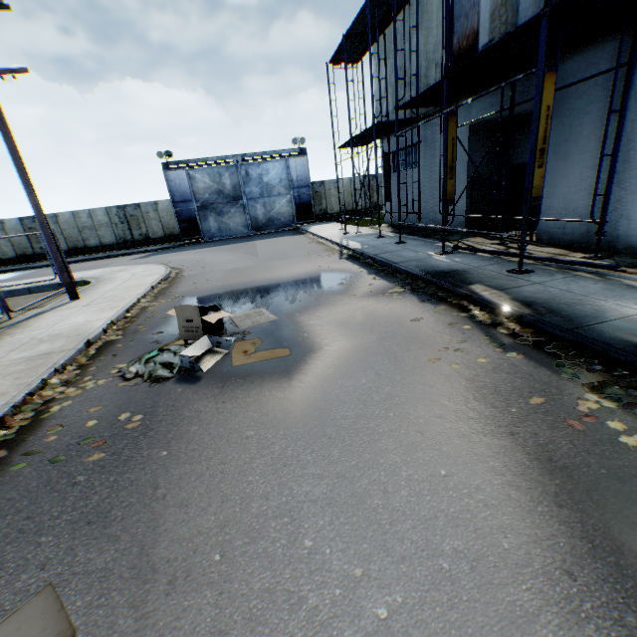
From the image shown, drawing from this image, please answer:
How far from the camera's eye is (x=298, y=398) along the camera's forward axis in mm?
4059

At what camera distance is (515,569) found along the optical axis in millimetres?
2029

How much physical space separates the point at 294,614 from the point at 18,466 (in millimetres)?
3485

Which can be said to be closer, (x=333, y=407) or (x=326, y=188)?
(x=333, y=407)

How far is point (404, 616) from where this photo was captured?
188cm

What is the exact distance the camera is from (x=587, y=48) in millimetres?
7676

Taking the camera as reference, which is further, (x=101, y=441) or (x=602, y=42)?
(x=602, y=42)

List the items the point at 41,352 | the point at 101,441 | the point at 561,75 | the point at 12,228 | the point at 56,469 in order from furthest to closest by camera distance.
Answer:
the point at 12,228, the point at 561,75, the point at 41,352, the point at 101,441, the point at 56,469

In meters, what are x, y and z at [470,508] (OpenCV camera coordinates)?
(1.16, 1.45, 2.44)

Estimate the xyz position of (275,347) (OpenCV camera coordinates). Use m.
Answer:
(-0.76, 0.51, 5.55)

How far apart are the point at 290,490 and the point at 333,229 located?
19978mm

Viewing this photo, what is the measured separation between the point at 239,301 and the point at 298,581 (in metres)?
7.13

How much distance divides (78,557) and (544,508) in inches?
140

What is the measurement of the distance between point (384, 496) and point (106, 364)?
540 cm

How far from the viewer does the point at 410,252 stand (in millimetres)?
10945

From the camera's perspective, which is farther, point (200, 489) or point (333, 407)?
point (333, 407)

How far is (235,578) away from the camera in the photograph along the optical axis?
2.18 m

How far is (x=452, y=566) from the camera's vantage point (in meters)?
2.09

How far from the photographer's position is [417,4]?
1241 centimetres

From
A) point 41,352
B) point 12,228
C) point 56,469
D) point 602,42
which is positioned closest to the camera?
point 56,469

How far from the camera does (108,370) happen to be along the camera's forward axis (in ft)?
18.1

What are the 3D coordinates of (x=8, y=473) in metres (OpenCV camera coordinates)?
(-3.33, 1.66, 3.42)

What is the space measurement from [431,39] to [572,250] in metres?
10.7
